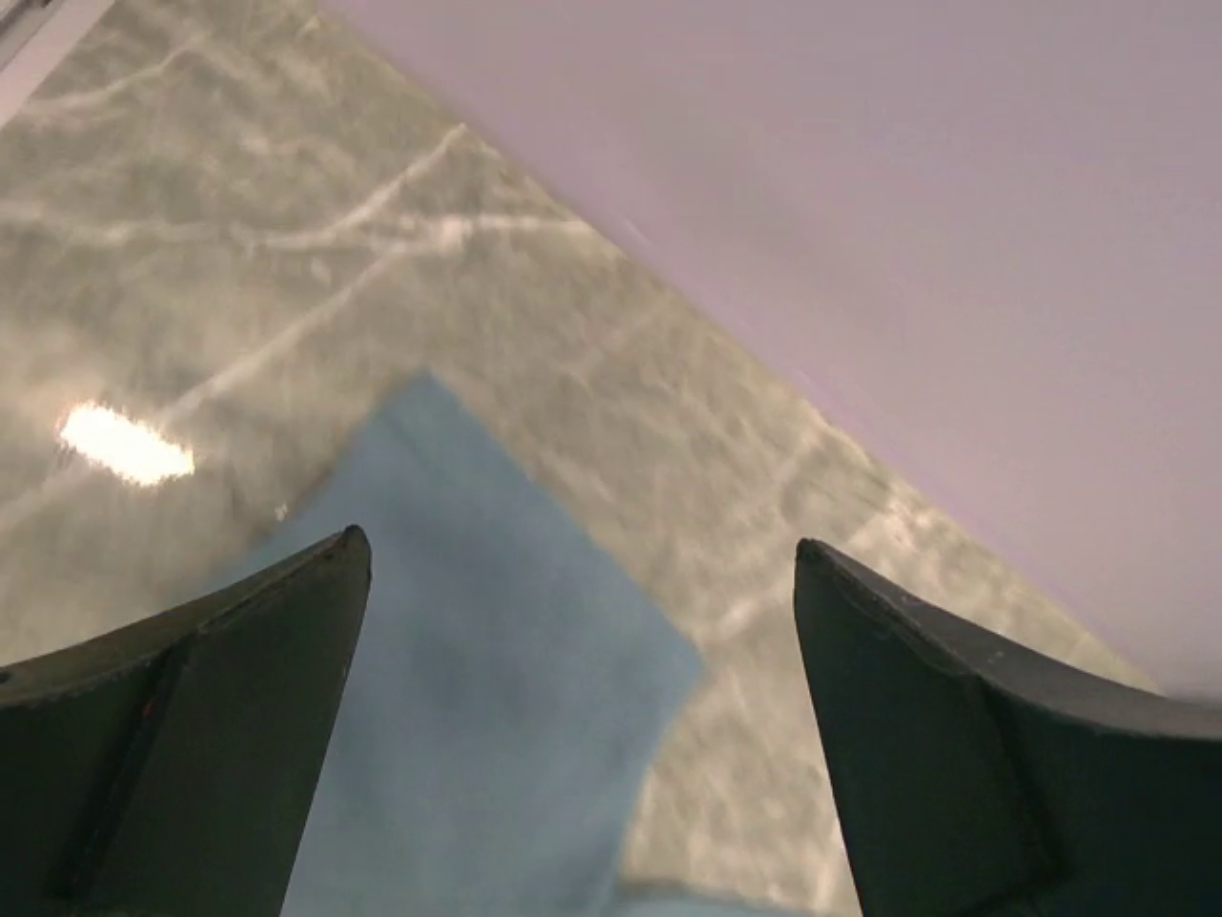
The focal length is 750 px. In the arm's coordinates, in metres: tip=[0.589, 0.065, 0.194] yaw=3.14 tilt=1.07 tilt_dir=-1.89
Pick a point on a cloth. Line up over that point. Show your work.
Cloth: pixel (520, 679)
Going straight down, the gripper lands at: (386, 545)
Error right in the picture: about 0.058 m
Error up in the picture: about -0.056 m
Picture right, in the arm's axes = (cos(yaw), sin(yaw)) = (cos(3.14), sin(3.14)) = (-1.000, 0.002)
Picture up, in the arm's axes = (-sin(yaw), cos(yaw)) = (-0.002, -1.000)
Move = error right * picture right + error up * picture up = 0.058 * (-1.000, 0.002) + (-0.056) * (-0.002, -1.000) = (-0.058, 0.056) m
Goal = tip + move = (0.589, 0.065) + (-0.058, 0.056) = (0.531, 0.121) m
Distance to move = sqrt((-0.058)^2 + 0.056^2) = 0.081 m
Lined up before the move (within 0.02 m)? 0.081 >= 0.02, so no
